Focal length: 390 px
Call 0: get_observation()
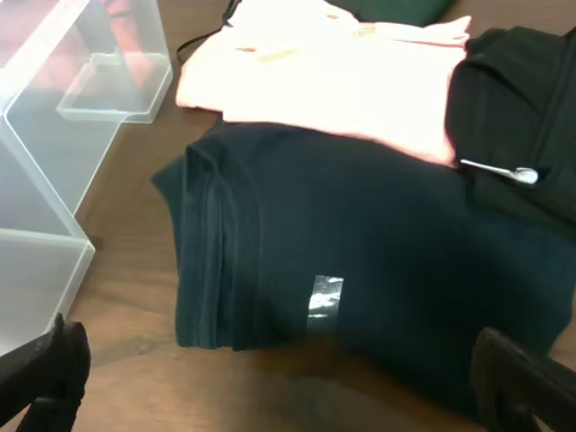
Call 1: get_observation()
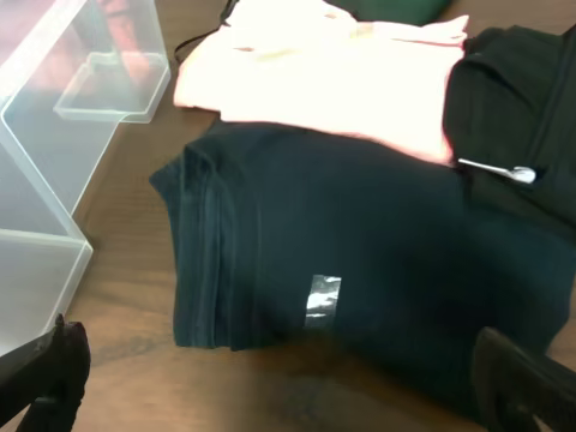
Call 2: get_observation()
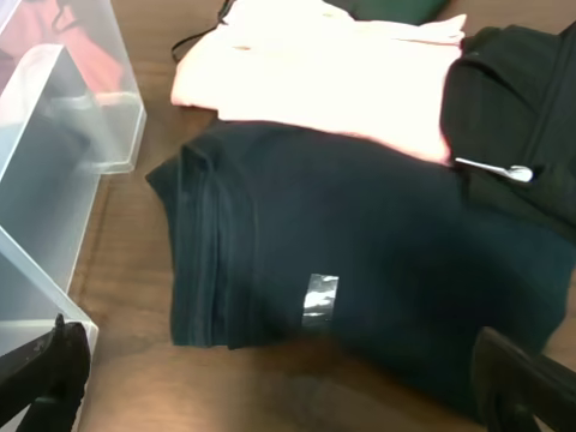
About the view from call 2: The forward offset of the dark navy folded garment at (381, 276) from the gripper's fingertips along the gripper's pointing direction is 68 mm.
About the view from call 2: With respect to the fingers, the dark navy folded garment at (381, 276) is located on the right.
